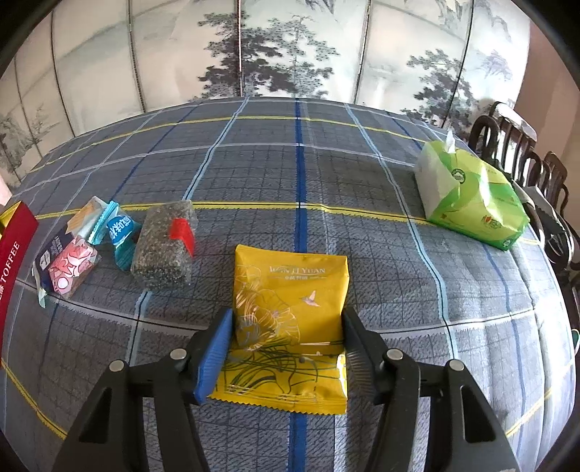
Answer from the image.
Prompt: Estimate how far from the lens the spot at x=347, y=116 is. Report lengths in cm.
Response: 33.6 centimeters from the camera.

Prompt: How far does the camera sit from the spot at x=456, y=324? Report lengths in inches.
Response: 4.7 inches or so.

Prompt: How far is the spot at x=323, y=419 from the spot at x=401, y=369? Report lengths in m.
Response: Estimated: 0.058 meters.

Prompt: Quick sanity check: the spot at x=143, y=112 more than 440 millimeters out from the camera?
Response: Yes

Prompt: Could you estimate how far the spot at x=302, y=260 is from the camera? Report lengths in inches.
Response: Somewhere near 5.2 inches.

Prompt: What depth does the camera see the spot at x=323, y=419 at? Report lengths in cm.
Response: 9.0 centimeters.

